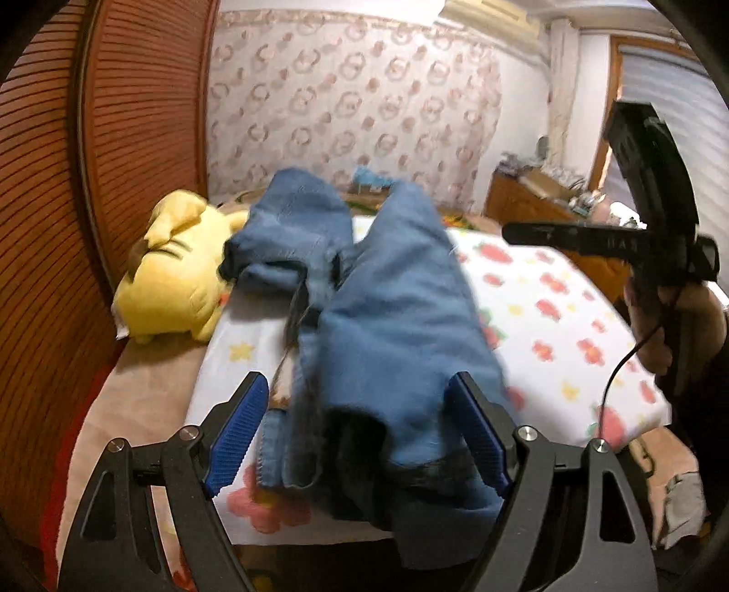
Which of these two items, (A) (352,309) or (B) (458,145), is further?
(B) (458,145)

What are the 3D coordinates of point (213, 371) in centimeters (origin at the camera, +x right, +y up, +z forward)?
(-11.9, -5.4, 20.8)

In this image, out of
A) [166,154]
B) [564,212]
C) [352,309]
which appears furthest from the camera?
[564,212]

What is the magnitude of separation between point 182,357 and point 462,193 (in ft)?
7.036

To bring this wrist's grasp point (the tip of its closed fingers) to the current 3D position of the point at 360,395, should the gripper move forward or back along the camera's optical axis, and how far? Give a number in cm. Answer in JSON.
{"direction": "back", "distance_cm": 2.8}

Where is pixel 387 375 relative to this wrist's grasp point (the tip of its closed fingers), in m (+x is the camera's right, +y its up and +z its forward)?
(0.012, 0.008, -0.020)

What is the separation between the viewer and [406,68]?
1401mm

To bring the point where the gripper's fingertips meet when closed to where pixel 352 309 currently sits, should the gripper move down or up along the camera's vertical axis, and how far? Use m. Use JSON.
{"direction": "up", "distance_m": 0.033}

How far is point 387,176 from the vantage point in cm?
191.2

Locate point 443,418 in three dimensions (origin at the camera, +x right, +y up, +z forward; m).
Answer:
(0.034, -0.045, 0.103)

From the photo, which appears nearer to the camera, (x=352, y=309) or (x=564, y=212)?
(x=352, y=309)

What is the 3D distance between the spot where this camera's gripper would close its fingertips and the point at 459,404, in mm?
52

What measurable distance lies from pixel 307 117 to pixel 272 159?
387mm

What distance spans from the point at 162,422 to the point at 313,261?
382mm

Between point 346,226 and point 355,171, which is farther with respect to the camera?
point 355,171

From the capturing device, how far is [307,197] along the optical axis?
1.272 ft

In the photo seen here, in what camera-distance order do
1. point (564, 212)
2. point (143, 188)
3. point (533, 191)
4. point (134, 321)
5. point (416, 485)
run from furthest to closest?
1. point (533, 191)
2. point (564, 212)
3. point (143, 188)
4. point (134, 321)
5. point (416, 485)

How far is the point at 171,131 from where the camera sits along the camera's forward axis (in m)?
0.636

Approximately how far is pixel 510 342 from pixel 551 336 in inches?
3.10

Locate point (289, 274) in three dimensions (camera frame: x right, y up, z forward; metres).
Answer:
(-0.063, 0.030, 0.259)

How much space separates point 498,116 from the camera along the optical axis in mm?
1597

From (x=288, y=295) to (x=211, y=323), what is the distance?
0.282 meters

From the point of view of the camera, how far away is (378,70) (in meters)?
1.410

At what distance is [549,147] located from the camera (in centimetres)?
148.4

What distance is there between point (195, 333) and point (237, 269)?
295mm

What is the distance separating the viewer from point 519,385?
0.748 ft

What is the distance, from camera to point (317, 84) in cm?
143.6
